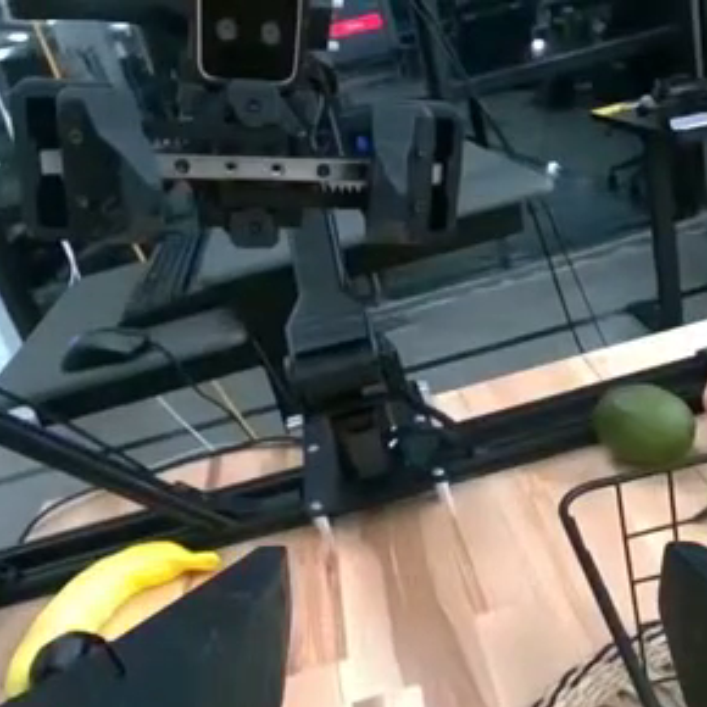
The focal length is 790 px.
1. quick one: does the banana at column 145, row 564 move right or left to get to the green fruit at column 644, row 418?
right
2. Fingers open to 0.05m. Is the green fruit at column 644, row 418 too wide for them? Yes or no?
Yes
3. with the banana at column 145, row 564 as reference, is the green fruit at column 644, row 418 up or down in the image
up
